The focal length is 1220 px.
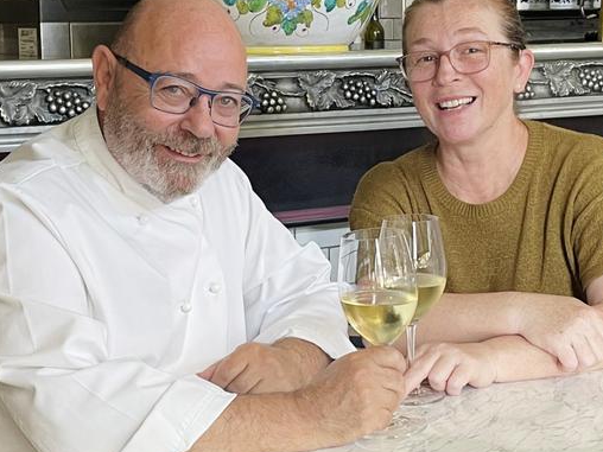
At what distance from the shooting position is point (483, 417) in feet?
4.54

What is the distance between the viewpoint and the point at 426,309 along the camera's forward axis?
1.44 metres

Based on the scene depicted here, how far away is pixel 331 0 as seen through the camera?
2.18m

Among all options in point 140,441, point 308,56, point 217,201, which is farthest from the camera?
point 308,56

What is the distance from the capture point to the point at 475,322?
174 cm

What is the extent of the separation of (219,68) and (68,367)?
482 millimetres

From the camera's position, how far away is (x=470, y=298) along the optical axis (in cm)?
178

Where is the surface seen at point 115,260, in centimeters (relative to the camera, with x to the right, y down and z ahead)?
(-24, 4, 158)

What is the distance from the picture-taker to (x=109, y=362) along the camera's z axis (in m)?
1.36

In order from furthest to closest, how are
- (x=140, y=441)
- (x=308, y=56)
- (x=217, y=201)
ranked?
(x=308, y=56) > (x=217, y=201) > (x=140, y=441)

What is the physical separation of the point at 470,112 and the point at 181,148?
57cm

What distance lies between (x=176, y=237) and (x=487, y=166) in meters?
0.60

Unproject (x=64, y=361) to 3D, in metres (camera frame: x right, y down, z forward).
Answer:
(-0.26, 0.15, 1.34)

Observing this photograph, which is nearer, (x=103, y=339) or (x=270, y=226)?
(x=103, y=339)

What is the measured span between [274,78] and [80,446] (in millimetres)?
1027

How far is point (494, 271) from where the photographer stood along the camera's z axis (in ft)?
6.62

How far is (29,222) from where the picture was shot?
1.45 metres

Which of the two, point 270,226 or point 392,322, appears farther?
point 270,226

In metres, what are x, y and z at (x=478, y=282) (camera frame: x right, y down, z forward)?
(0.30, 0.10, 2.03)

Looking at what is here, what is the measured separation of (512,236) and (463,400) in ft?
1.99

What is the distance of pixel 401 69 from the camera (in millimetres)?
2054

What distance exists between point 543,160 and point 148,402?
37.3 inches

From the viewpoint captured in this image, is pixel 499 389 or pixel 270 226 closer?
pixel 499 389
